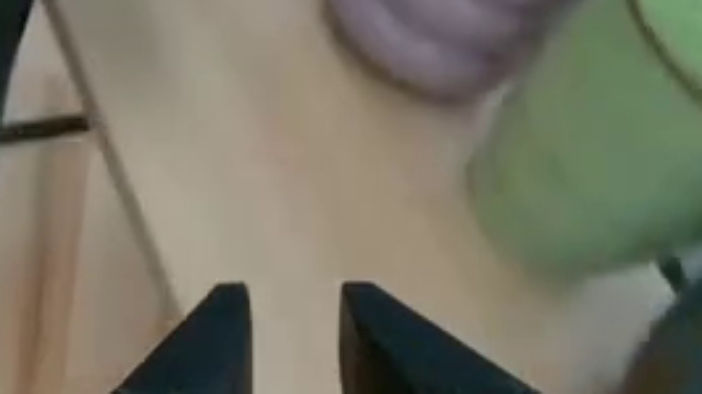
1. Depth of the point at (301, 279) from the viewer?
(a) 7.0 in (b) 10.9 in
b
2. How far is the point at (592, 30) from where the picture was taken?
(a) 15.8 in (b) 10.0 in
b
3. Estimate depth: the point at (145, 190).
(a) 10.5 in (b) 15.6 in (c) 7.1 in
a
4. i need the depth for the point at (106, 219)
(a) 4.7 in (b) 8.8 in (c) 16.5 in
c
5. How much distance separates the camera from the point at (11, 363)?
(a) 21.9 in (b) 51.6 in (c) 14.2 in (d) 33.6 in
c
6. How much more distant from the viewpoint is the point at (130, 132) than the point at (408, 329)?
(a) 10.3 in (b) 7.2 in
b
